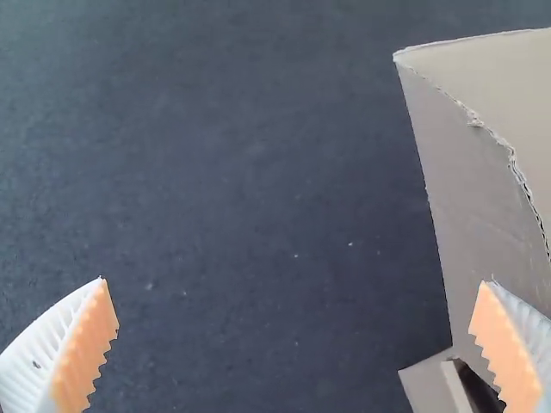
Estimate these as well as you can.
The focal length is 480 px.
Distance, the spot at 319,360 to the spot at 167,18, in cm? Use a full sentence.
=> The distance separating the spot at 319,360 and the spot at 167,18 is roughly 30.8 centimeters.
How far do you reckon the spot at 215,85 is from the spot at 294,165, in cm? Use a full sentence.
=> distance from the spot at 215,85 to the spot at 294,165 is roughly 9.1 centimeters
Please compute the straight-line distance between the spot at 469,51 and the spot at 371,76. I need it in cm. Use a full sentence.
=> The vector from the spot at 469,51 to the spot at 371,76 has a length of 19.2 centimeters.
Can you tell how far the spot at 215,85 is from the camera, in cm? Use a full sentence.
=> From the lens, the spot at 215,85 is about 34.5 centimeters away.
Estimate how far from the lens the spot at 167,18 is. I need it in cm. Use a full sentence.
=> Judging by eye, the spot at 167,18 is 37.4 centimeters from the camera.
How far back from the spot at 504,373 is the spot at 294,165 along the optical axis, in cm? Use a full sentence.
=> With the spot at 504,373 set to zero depth, the spot at 294,165 sits at 22.0 centimeters.
